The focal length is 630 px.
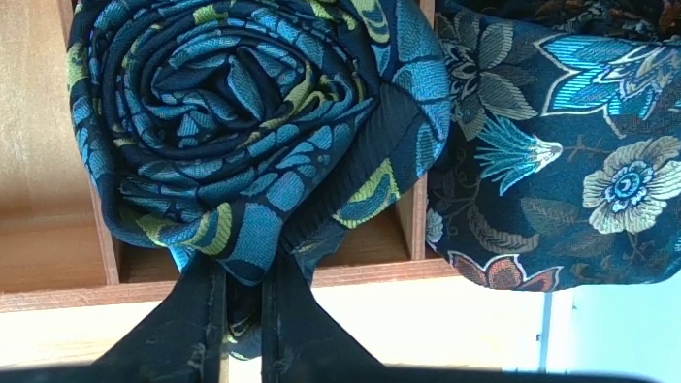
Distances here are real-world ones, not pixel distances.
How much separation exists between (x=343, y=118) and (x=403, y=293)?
0.13 metres

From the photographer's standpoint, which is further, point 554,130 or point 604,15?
point 604,15

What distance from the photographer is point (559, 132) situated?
0.465ft

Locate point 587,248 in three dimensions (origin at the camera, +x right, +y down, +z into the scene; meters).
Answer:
(0.058, 0.014, 0.158)

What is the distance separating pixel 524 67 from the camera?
0.453 feet

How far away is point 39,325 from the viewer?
22.2 centimetres

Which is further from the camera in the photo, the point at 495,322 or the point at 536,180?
the point at 495,322

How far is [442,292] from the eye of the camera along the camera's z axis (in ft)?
0.80

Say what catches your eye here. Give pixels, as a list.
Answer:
- floral blue tie (600, 130)
- rolled paisley tie (258, 101)

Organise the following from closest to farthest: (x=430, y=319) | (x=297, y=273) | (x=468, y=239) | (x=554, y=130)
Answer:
(x=297, y=273) < (x=554, y=130) < (x=468, y=239) < (x=430, y=319)

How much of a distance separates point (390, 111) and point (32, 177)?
0.13 m

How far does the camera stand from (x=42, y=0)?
176mm

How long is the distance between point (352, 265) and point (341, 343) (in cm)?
9.0

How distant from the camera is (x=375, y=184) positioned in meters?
0.13

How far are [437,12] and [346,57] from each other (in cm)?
3.8

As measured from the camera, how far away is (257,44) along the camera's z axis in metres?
0.12

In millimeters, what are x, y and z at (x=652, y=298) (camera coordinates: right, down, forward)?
(114, 39, 249)

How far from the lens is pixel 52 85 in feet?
0.61
